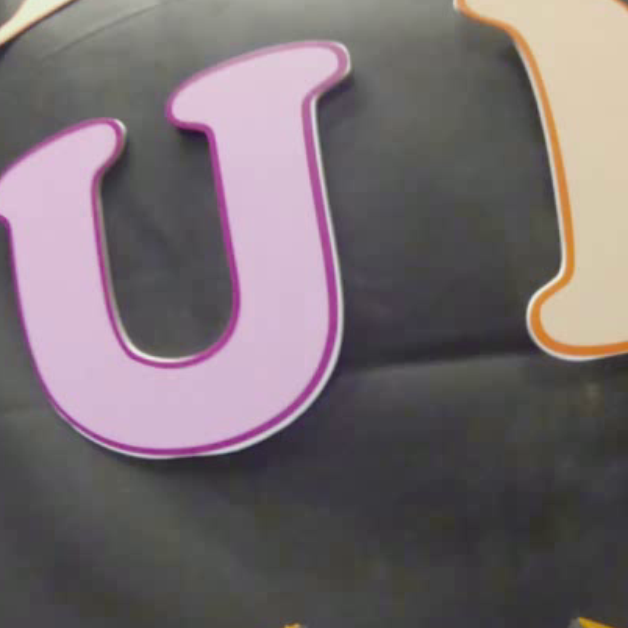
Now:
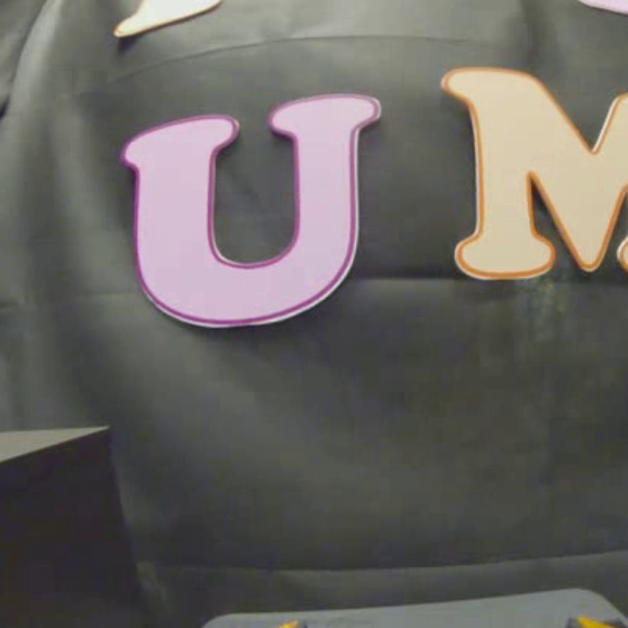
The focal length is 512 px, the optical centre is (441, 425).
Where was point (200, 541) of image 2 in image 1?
out of view
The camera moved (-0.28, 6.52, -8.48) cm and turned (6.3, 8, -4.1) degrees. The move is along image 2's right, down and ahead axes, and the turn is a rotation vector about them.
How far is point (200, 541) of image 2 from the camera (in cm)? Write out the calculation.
Match in image 1: out of view, so can't triangulate
Depth by eye ≈ 21.8 cm
